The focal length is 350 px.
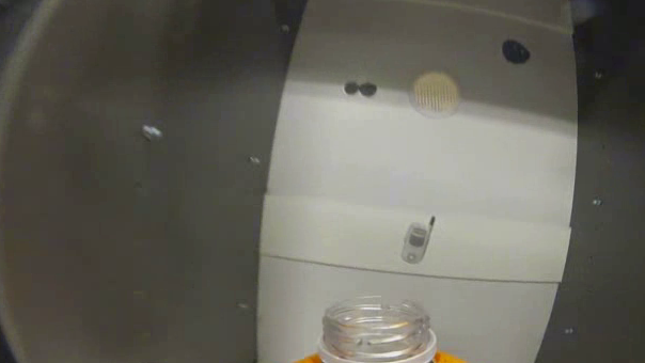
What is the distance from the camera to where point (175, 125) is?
0.199 meters

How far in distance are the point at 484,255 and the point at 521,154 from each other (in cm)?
13.5

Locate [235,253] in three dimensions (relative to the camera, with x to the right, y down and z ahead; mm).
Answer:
(-84, 75, 306)

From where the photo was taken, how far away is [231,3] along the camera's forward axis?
0.221 meters

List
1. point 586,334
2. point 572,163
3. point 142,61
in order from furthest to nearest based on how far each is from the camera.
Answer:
point 572,163
point 586,334
point 142,61

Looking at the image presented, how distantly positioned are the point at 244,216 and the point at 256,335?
16.8cm

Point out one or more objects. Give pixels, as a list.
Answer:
- grey cabinet (134, 219)

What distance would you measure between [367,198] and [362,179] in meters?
0.022

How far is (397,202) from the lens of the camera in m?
0.338

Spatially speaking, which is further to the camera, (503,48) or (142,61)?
(503,48)

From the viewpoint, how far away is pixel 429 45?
35.5 centimetres

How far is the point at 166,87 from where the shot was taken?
0.594 feet

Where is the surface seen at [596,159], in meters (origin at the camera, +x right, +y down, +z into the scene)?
(0.285, -0.032, 0.271)

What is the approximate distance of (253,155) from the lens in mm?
324

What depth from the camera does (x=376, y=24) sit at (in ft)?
1.206

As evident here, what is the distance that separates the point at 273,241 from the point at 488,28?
0.387 m

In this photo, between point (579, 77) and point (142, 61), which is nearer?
point (142, 61)

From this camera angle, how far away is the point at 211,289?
10.36 inches
